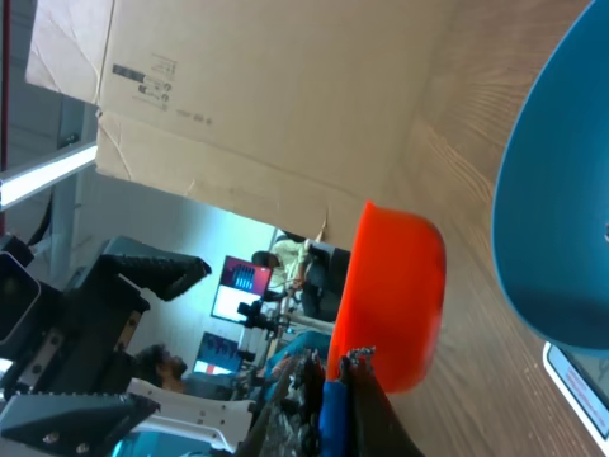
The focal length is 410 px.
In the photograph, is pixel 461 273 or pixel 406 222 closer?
pixel 406 222

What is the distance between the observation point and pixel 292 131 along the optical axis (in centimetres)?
95.1

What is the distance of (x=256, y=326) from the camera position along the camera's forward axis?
3095 mm

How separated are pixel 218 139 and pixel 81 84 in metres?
0.312

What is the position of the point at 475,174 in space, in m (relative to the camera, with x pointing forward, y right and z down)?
(0.503, 0.216, -0.068)

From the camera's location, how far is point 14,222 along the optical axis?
3808 mm

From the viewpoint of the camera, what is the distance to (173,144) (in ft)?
3.246

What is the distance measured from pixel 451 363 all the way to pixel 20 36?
3.696 meters

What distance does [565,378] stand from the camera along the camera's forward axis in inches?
9.61

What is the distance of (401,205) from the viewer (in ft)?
2.605

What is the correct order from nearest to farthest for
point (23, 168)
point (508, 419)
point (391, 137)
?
point (508, 419) → point (391, 137) → point (23, 168)

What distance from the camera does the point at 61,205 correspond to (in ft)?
12.516

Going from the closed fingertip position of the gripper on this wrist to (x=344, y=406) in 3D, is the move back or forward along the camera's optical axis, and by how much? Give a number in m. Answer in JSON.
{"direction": "back", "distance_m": 0.024}

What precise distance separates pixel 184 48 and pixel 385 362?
923mm

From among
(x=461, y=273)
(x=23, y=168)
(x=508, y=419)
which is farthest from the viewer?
(x=23, y=168)

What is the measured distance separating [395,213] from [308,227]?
92.4 centimetres

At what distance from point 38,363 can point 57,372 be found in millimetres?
14

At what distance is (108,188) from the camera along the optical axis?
373.7cm

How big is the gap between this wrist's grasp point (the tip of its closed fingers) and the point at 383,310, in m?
0.028

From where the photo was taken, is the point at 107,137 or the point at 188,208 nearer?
the point at 107,137

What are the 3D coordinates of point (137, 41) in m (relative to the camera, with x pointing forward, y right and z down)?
(0.897, -0.349, -0.395)

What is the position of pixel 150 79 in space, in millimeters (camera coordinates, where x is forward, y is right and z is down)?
(928, -333, -326)

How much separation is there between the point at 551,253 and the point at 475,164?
334 millimetres

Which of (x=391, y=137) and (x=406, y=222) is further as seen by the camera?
(x=391, y=137)

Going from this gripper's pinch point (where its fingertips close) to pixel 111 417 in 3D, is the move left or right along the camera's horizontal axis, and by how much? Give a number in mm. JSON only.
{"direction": "left", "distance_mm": 115}

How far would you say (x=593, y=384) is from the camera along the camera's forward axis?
0.724 feet

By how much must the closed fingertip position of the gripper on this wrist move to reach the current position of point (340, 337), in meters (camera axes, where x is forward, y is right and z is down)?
(0.021, 0.002, -0.004)
